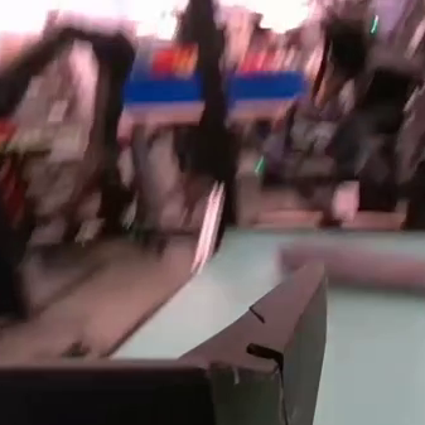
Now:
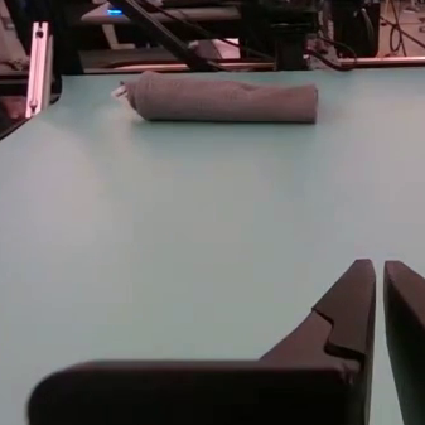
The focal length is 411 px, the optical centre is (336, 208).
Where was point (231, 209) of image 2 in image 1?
[381, 408]
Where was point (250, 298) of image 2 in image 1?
out of view
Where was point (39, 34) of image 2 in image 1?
[212, 195]
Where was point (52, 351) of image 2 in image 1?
out of view
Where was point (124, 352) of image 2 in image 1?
out of view
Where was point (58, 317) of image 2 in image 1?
out of view
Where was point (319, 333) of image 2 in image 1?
on the gripper
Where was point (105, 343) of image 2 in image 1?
out of view
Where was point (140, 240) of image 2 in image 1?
out of view
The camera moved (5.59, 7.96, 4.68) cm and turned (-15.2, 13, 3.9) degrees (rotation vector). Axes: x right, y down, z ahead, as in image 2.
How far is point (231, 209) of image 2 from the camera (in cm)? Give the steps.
Match in image 1: (381, 408)
Lens distortion: small
Without the rotation = (381, 408) rotated by (15.2, -13, -3.9) degrees = (296, 285)
Shift in y = 285 − 209 = 76 px
Pixels from centre = 285 − 208 = 77 px
Depth = (focal length × move down − pixels from centre × move ahead) ÷ shift = (411 × 7.96 − 77 × 4.68) ÷ 76 = (3271.56 − 360.36) ÷ 76 = 2911.2 ÷ 76 = 38.3 cm
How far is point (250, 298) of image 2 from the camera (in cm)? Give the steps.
Match in image 1: out of view, so can't triangulate
Estimated depth ≈ 28.5 cm
